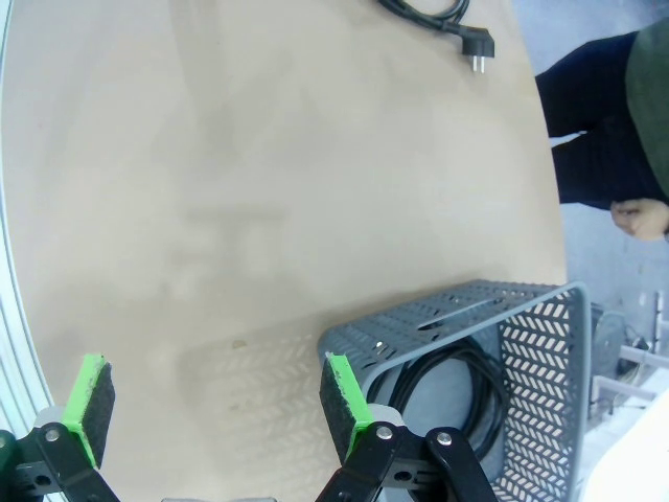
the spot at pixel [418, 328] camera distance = 10.9 in
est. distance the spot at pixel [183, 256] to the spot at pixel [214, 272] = 1.1 in
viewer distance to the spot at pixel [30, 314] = 10.1 in
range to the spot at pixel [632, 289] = 62.1 in
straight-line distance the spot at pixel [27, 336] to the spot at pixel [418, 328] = 13.3 in
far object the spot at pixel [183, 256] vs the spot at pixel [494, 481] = the spot at pixel [494, 481]
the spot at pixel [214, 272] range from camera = 11.9 in
